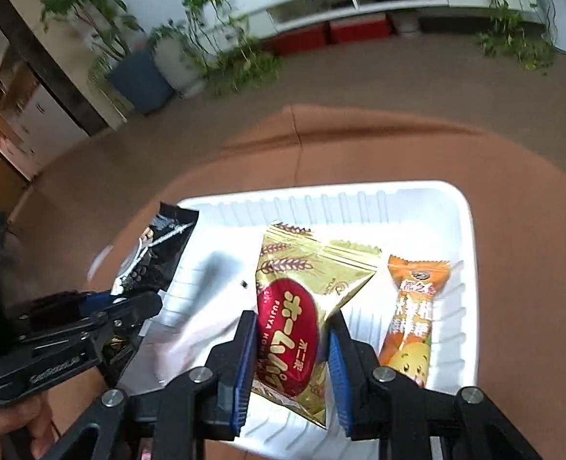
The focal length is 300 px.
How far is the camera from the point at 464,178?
223 mm

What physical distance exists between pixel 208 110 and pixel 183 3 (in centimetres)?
84.2

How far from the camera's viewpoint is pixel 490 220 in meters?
0.193

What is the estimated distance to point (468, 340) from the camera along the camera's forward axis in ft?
0.439

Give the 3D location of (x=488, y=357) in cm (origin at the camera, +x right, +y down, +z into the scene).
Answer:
(13.2, 8.1, 14.4)

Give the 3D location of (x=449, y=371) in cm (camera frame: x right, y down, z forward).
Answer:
(9.4, 8.0, 13.5)

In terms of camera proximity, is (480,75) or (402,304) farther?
(480,75)

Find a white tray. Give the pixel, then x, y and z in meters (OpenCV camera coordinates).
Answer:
(466, 247), at (0.117, 0.010, 0.165)

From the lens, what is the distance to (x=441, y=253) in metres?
0.185

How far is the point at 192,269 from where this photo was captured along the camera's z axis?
0.280 meters

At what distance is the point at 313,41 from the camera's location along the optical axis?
1.589m

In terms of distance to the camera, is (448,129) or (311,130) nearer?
(448,129)

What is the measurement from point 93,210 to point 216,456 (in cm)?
197.6

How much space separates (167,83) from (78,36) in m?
1.185

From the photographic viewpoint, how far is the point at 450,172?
9.12 inches

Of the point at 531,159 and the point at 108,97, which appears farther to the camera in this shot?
the point at 108,97

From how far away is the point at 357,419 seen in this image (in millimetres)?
62

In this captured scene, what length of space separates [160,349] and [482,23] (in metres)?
2.063
